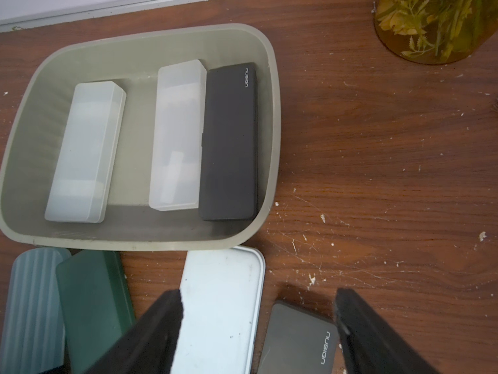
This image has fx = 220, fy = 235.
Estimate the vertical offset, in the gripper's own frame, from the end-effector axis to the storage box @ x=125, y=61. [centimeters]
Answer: 8.4cm up
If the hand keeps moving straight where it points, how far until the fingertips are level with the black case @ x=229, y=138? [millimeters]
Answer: 211mm
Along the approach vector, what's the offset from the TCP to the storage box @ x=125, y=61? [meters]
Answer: 0.308m
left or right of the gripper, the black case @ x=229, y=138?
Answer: Left
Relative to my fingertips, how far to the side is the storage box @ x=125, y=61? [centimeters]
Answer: 18.5cm to the left
